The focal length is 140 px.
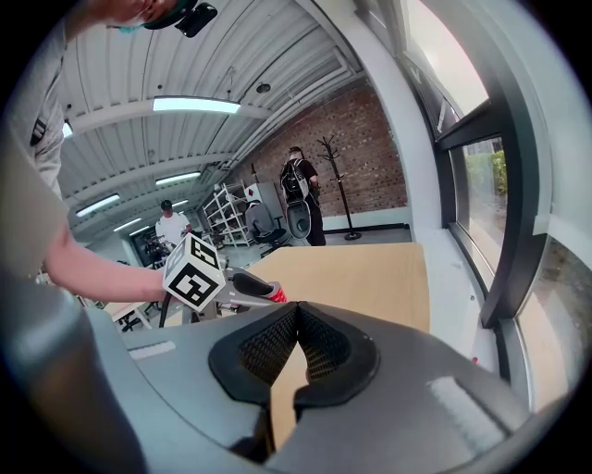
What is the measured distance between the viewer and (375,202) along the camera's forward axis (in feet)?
7.189

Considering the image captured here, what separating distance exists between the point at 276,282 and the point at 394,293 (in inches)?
9.71

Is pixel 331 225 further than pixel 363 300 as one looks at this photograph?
Yes

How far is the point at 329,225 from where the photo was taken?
115.43 inches

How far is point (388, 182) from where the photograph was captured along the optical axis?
1932 mm

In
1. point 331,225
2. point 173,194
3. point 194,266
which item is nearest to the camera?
point 194,266

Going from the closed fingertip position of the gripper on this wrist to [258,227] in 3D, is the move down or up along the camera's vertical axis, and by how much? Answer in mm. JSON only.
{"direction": "up", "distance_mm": 157}

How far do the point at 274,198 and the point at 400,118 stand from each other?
9.463 ft

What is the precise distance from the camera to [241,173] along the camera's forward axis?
12.964ft

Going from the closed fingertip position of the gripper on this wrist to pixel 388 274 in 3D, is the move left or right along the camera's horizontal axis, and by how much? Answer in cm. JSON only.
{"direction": "right", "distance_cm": 20.7}

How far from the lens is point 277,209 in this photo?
3313mm

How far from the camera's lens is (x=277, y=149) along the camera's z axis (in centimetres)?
289.7

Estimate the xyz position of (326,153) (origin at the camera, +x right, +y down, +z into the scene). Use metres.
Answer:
(0.529, -1.470, 2.336)

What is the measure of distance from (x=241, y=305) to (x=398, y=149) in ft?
7.133

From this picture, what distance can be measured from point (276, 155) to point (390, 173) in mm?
2437

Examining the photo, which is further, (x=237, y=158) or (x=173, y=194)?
(x=173, y=194)

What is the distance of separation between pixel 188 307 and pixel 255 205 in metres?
2.605

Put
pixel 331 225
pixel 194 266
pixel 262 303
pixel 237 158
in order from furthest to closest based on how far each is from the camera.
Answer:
pixel 237 158, pixel 331 225, pixel 262 303, pixel 194 266

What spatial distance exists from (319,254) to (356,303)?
0.269 meters

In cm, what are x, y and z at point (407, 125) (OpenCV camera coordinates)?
(85.9, -83.8, 74.7)

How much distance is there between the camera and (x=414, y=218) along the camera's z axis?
3.280 ft

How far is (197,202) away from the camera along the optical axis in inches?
200.81

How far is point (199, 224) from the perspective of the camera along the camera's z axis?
533.6 centimetres

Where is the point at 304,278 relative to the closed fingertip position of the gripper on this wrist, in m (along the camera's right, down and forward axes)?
(0.028, 0.076, 0.274)

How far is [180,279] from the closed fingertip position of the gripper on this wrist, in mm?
147

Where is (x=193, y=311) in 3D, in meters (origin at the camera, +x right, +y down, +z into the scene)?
(-0.166, 0.126, 0.174)

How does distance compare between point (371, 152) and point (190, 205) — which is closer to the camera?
point (371, 152)
